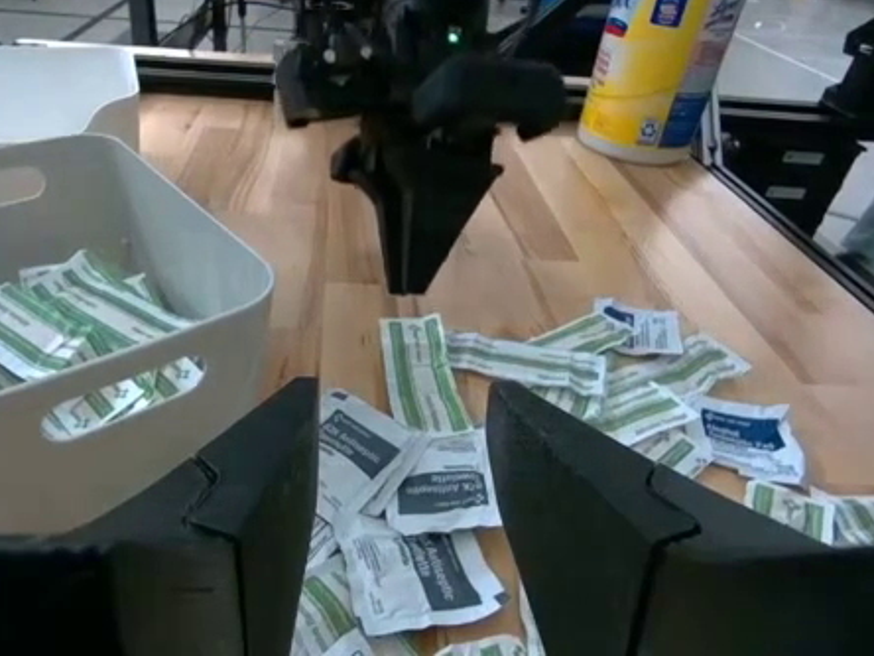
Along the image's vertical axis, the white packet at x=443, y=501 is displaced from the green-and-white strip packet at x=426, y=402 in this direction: down.
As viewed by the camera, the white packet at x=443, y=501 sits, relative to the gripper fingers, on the right.
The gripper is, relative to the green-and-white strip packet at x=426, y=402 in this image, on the left.
